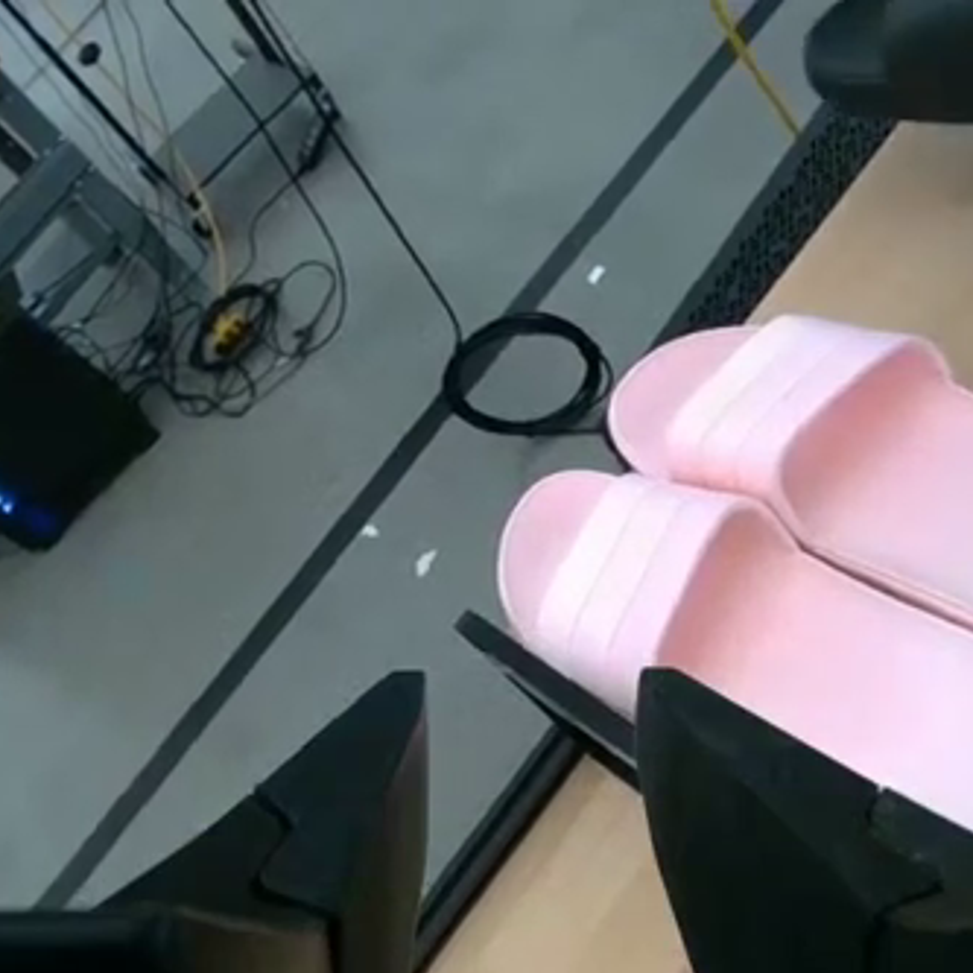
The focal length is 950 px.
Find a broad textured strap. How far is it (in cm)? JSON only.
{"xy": [802, 360], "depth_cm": 38.5}
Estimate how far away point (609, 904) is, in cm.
51.4
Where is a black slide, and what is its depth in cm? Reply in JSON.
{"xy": [913, 59], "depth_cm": 41.2}
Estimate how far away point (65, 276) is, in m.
2.694
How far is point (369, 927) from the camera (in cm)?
7.2
